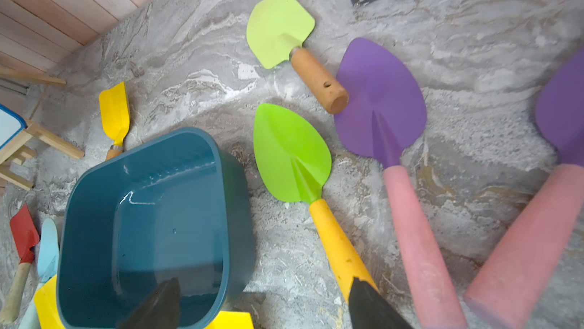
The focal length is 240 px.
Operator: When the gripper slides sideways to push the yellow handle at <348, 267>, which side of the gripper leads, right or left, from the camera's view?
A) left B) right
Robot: B
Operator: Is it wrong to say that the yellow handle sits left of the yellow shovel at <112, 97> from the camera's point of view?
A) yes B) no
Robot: A
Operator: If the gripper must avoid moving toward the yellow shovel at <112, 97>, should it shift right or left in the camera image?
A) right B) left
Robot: A
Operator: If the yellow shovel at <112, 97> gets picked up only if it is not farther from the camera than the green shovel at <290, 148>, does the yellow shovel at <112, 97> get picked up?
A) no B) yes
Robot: A
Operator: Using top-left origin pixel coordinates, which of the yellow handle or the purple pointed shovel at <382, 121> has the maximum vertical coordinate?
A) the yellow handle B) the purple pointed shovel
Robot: A
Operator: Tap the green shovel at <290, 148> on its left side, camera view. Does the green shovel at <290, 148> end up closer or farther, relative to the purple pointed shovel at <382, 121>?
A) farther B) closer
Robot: B
